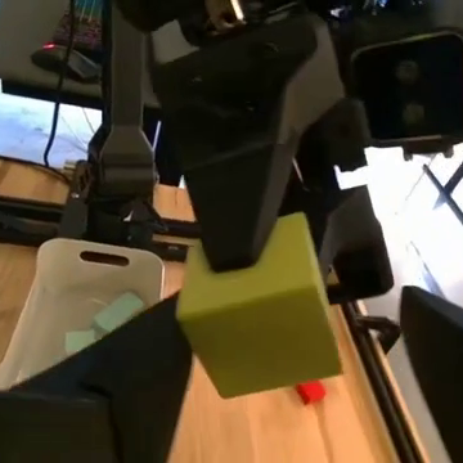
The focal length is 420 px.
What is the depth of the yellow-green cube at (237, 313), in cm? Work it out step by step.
True size ≈ 3.2 cm
Endpoints: (183, 327), (325, 292)
Size in the image = √((325 − 183)² + (327 − 292)²) = 146 px
Depth = focal length × true size / size in the image = 420 × 3.2 / 146 = 9.2 cm
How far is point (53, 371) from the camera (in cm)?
6.5
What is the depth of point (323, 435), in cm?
49.8
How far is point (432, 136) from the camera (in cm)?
17.7
